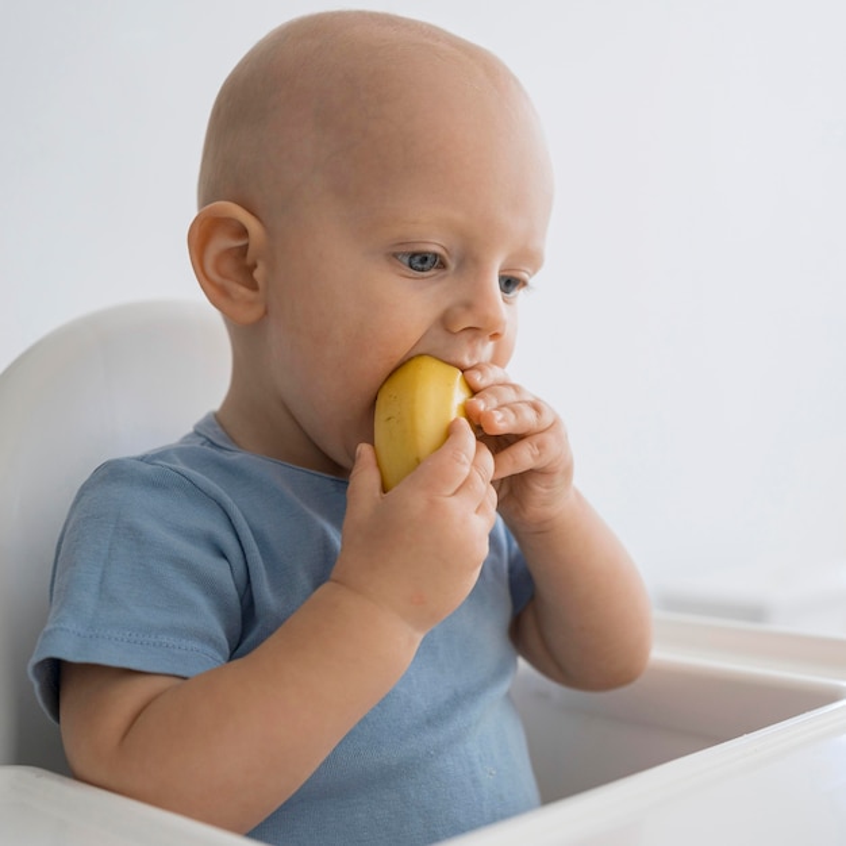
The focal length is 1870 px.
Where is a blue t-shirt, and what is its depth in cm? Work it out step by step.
Pixel: (241, 584)
Edges: (79, 495), (537, 799)
Size in the image = √((537 − 79)² + (799 − 495)²) = 550 px
True size ≈ 22.0 cm
Distance from the camera = focal length × true size / size in the image = 1870 × 22.0 / 550 = 74.8 cm
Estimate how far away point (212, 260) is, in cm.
79.0
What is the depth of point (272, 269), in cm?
77.7
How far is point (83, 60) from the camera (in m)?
0.970
